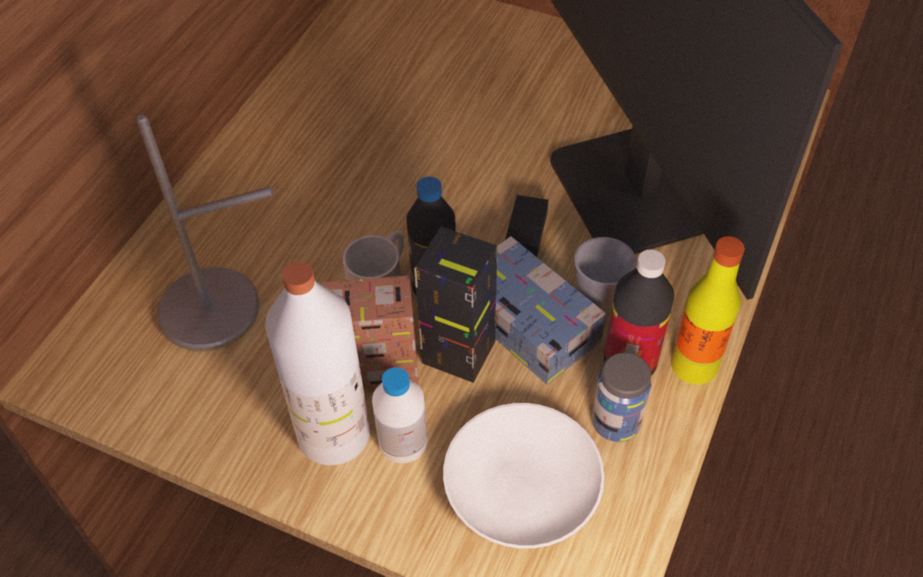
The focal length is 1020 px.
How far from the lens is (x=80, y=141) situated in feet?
4.15

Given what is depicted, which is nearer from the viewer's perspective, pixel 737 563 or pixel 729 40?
pixel 729 40

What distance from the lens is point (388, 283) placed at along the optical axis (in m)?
1.18

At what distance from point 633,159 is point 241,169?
22.50 inches

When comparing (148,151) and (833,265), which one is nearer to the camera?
(148,151)

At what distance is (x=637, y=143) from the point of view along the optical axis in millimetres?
1406

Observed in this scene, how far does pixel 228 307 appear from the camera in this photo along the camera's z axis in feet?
4.38

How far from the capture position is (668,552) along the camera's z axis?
113.7 centimetres

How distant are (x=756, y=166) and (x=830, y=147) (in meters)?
1.63

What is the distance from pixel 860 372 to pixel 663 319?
1.18 metres

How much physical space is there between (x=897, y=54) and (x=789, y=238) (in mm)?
780

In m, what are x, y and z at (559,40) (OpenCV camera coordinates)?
(0.161, -0.408, 1.678)

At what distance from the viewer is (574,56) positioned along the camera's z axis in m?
1.65

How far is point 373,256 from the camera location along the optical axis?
1354 mm

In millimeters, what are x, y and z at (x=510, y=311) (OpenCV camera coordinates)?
(60, 29, 1265)

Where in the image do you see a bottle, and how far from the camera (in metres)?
(709, 316), 1.161 metres

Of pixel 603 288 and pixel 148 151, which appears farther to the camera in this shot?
pixel 603 288

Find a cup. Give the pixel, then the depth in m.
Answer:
[602, 268], 1.346 m

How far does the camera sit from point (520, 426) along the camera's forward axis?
1214mm
